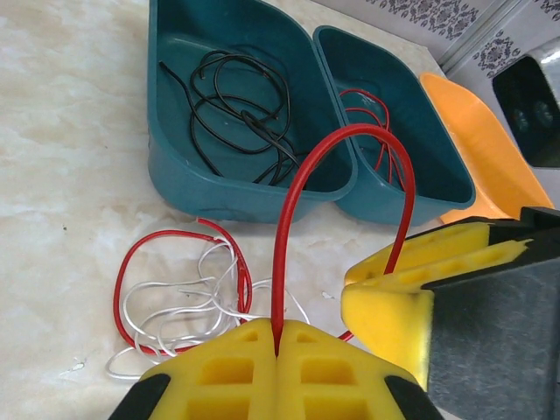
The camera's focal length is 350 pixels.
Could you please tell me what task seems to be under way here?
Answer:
It looks like wires are being sorted by colour into containers.
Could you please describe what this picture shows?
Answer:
Yellow gripper fingers hold a looped red wire above a pale marbled surface, with a loose tangle of red and white wires, two teal containers holding black and red wires, an orange object behind them, and another black and yellow gripper on the right.
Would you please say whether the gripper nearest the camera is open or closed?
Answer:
The gripper's yellow fingers are closed, pinching a red wire.
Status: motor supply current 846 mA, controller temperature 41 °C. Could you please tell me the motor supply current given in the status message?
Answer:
The motor supply current is 846 mA.
the depth at the cream marble-patterned tabletop @ x=70, y=131?
Answer:
25.2 centimeters
